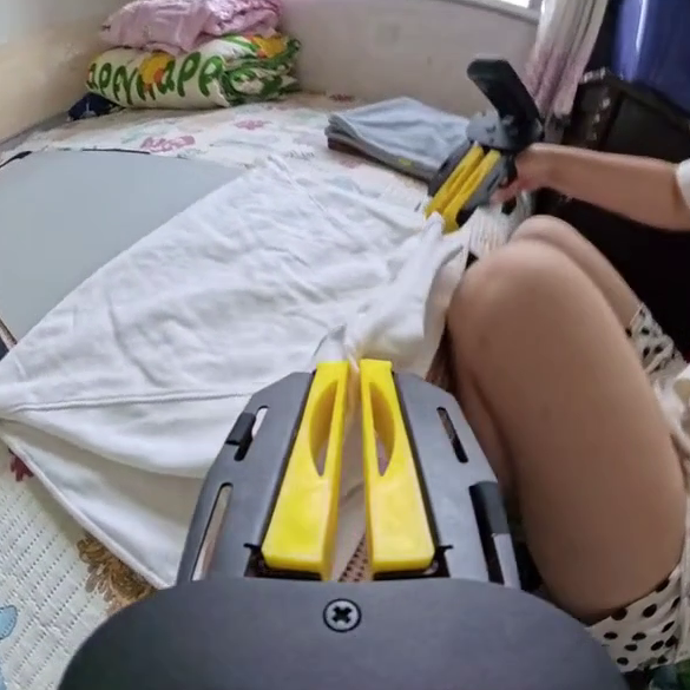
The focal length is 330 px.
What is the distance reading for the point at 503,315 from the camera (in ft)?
1.149

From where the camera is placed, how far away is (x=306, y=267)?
1.621ft

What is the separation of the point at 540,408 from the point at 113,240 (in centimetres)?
75.0

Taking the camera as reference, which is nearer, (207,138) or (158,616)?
(158,616)

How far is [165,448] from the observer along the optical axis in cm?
29.2

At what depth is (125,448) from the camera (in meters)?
0.287

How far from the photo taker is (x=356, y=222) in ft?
1.987

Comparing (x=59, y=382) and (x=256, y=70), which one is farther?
(x=256, y=70)

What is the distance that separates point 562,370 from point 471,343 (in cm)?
11.6

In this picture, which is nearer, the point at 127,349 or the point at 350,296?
the point at 127,349

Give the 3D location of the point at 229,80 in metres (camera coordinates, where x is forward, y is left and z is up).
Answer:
(1.499, 0.671, 1.525)

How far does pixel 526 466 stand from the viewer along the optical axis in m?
0.346

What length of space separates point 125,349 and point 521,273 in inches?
19.04

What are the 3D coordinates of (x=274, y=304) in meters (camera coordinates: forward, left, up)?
(0.437, 0.095, 0.054)

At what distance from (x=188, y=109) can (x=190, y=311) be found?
1.949 meters

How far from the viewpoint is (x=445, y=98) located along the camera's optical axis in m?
1.705

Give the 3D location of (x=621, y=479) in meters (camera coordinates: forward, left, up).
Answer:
(0.245, -0.276, -0.132)

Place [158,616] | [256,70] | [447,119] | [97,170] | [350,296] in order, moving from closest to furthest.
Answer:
1. [158,616]
2. [350,296]
3. [97,170]
4. [447,119]
5. [256,70]

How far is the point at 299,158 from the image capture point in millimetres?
943

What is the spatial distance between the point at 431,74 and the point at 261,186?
1.821 m

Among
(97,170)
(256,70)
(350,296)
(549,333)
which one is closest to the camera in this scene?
(549,333)

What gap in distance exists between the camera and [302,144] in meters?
1.059

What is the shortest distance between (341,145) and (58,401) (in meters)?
1.094
